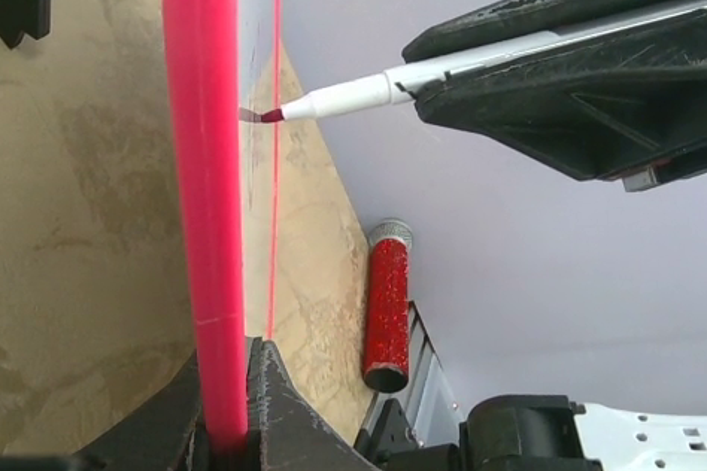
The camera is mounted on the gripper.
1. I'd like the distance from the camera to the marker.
0.154 m.
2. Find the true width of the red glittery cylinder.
0.038 m.
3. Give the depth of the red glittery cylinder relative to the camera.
0.644 m.
